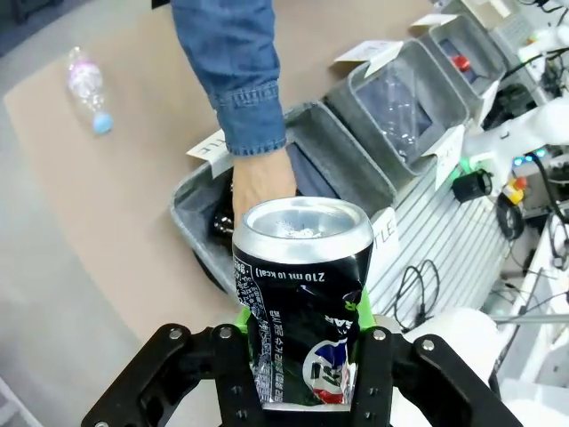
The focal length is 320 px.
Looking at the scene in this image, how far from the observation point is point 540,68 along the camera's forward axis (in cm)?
133.7

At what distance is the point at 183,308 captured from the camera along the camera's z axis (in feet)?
1.499

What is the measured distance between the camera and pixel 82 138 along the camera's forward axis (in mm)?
443

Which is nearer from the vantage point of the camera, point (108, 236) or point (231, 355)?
point (231, 355)

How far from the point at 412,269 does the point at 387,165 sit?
1.121ft

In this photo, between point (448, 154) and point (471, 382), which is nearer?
point (471, 382)

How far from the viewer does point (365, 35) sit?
0.686 metres

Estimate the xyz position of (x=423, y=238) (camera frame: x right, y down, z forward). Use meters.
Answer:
(0.372, 0.055, 0.808)

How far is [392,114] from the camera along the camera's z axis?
650 mm

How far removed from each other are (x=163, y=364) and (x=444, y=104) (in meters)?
0.775

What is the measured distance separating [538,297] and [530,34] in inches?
80.01

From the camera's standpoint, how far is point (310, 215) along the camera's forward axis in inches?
5.02

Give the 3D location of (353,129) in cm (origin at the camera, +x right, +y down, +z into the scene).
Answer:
(12.4, -16.1, 56.0)

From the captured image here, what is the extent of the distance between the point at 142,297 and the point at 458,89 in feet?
2.608

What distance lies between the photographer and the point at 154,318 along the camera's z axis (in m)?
0.439

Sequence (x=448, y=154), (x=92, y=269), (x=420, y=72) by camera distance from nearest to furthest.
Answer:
(x=92, y=269)
(x=448, y=154)
(x=420, y=72)

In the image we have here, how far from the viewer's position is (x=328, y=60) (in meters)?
0.629

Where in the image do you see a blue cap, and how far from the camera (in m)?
(102, 123), 0.422 m

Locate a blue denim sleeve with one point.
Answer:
[236,71]
